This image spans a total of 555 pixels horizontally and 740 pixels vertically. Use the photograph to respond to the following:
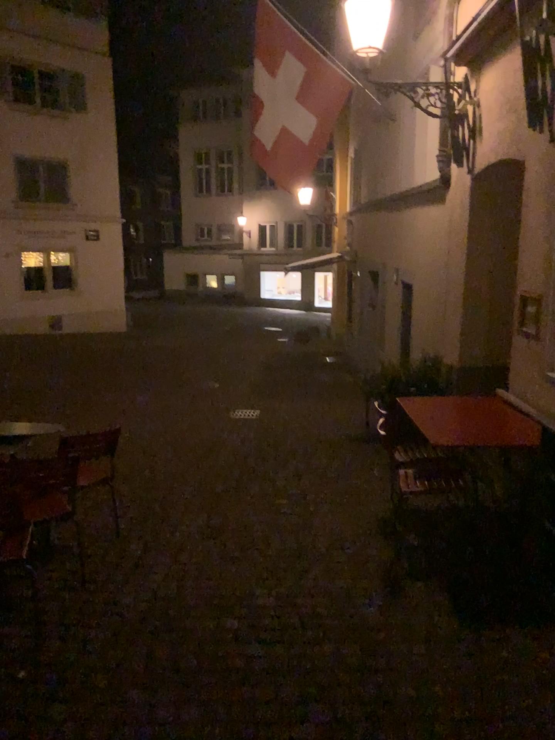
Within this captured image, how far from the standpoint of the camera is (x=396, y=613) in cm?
296

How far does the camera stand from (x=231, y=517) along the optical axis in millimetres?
4305

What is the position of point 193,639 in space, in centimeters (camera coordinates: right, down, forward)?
(-37, 126, 279)

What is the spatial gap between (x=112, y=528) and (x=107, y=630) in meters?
1.27

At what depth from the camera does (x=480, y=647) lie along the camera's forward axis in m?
2.66

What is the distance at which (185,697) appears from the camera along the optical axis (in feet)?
7.79

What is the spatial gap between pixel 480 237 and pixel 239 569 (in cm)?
312

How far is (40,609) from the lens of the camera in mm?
2998

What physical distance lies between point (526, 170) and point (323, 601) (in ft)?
10.6

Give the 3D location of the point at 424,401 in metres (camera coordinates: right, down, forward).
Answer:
(1.09, 0.29, 4.53)

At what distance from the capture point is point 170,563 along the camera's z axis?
3568 mm

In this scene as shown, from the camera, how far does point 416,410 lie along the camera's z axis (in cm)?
440

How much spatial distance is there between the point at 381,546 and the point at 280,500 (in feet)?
3.57

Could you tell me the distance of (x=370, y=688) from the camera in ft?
7.89

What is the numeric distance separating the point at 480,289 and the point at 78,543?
138 inches

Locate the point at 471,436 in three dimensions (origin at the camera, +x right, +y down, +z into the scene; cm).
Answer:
(122, 47, 384)

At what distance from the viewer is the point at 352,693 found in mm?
2373
